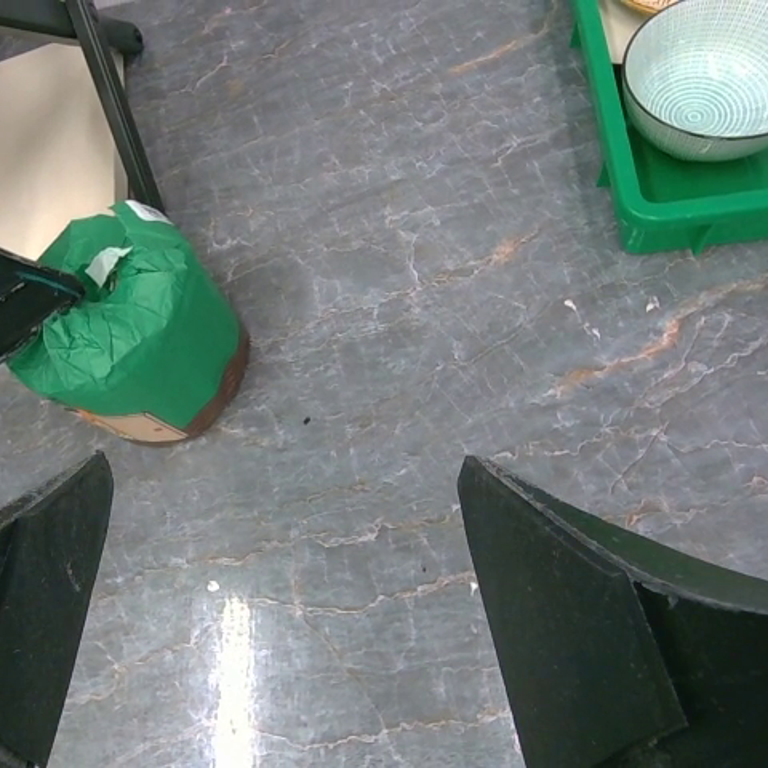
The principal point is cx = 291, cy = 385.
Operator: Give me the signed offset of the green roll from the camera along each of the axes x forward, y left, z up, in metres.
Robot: 0.327, 0.086, 0.025
